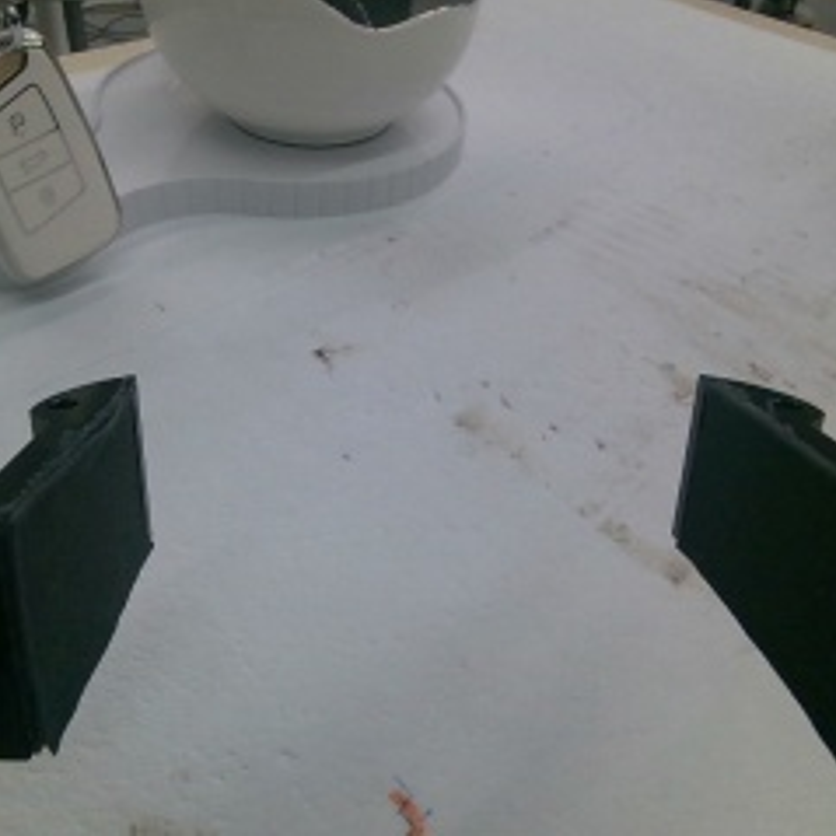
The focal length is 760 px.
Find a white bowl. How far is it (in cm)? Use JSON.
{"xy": [313, 75], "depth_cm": 27.5}
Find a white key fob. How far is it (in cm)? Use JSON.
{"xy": [5, 106], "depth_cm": 21.9}
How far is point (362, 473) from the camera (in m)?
0.208
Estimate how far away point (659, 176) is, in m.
0.355
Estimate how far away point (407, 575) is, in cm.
18.6
